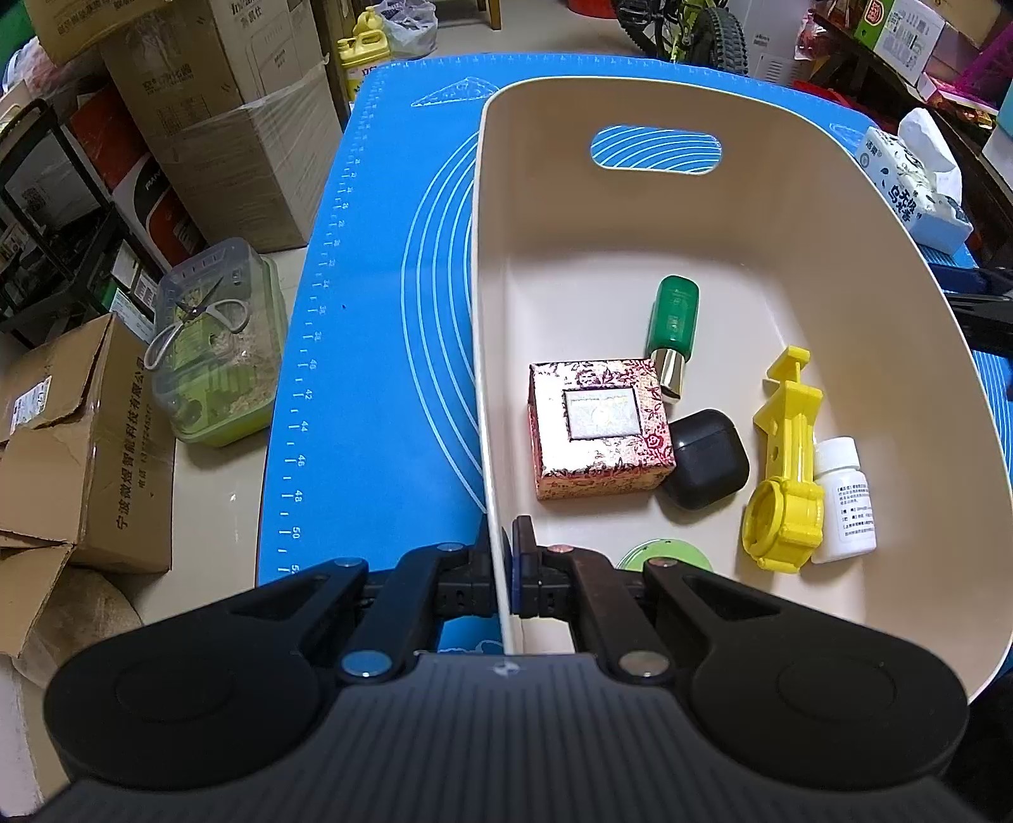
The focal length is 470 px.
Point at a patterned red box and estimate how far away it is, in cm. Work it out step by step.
Pixel: (597, 426)
Edge pixels: (530, 432), (666, 421)
Size in the image = √((666 − 530)² + (432 − 421)²) = 136 px
Physical size ≈ 6.0 cm
Distance from the camera = focal length × physical size / size in the image = 470 × 6.0 / 136 = 20.7 cm
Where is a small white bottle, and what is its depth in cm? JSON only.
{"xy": [846, 501], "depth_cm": 18.7}
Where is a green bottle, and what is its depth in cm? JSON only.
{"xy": [672, 318], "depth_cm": 24.3}
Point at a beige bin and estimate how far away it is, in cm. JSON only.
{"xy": [824, 266], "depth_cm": 22.4}
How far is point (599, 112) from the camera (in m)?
0.210
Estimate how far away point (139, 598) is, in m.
0.597
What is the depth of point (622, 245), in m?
0.286
